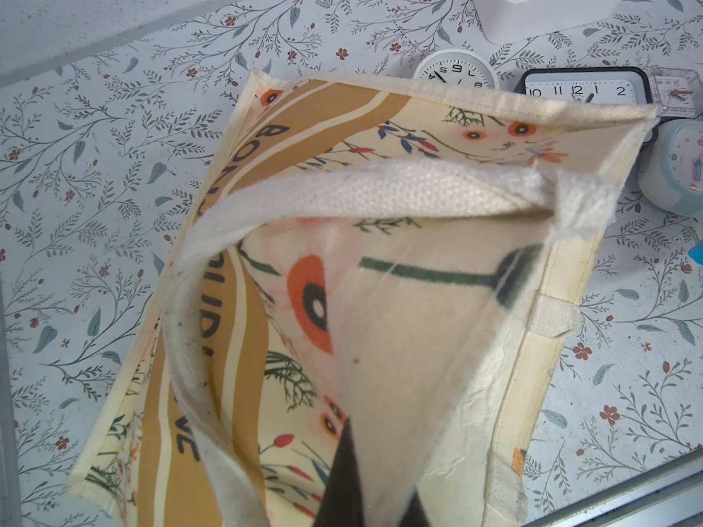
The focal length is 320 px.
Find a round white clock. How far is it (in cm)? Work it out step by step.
Position in the image: (450, 66)
Opposite edges: (421, 61), (494, 72)
Size in the image = sqrt((494 - 421)^2 + (72 - 61)^2) = 74 px
Physical size ≈ 8.7 cm
Distance from the camera = focal length * physical size / size in the image = 320 * 8.7 / 74 = 37.6 cm
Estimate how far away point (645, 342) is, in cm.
34.8
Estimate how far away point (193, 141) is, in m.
0.421
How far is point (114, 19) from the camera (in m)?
0.453
